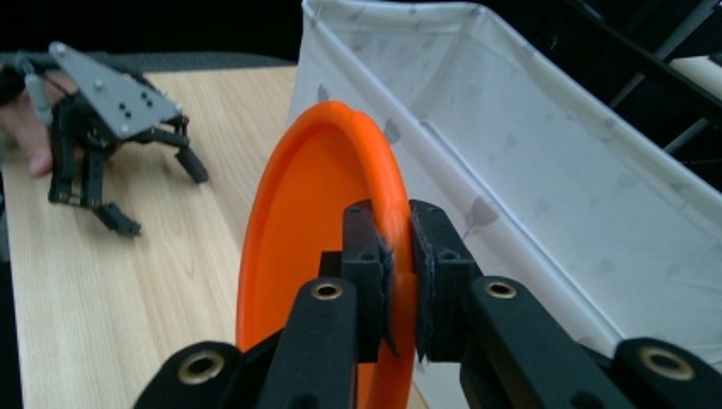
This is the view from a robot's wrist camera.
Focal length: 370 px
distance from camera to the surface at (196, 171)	398 mm
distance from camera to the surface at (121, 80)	302 mm
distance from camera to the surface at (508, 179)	523 mm
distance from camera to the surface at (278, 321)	214 mm
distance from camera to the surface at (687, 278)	385 mm
